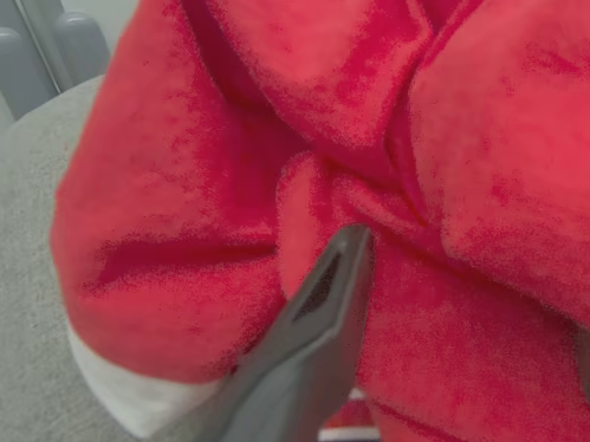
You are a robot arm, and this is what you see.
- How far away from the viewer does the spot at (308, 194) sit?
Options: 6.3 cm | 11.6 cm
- 11.6 cm
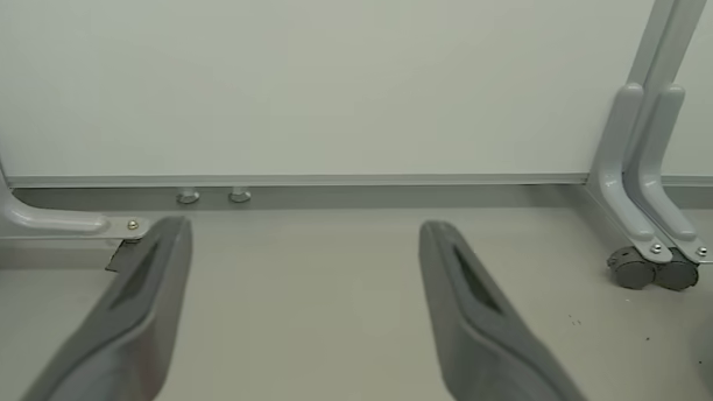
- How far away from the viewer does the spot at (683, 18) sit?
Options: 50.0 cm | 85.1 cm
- 85.1 cm
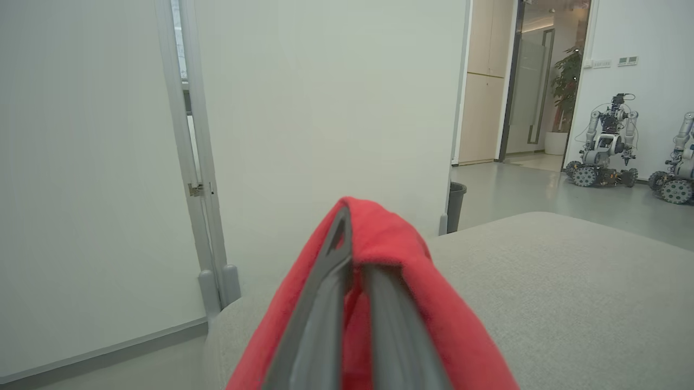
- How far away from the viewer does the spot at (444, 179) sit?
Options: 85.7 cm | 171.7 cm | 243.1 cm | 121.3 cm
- 121.3 cm
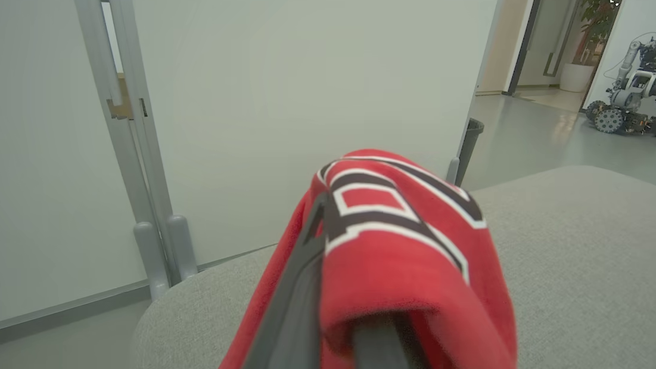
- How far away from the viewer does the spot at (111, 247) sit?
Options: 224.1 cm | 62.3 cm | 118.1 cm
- 62.3 cm
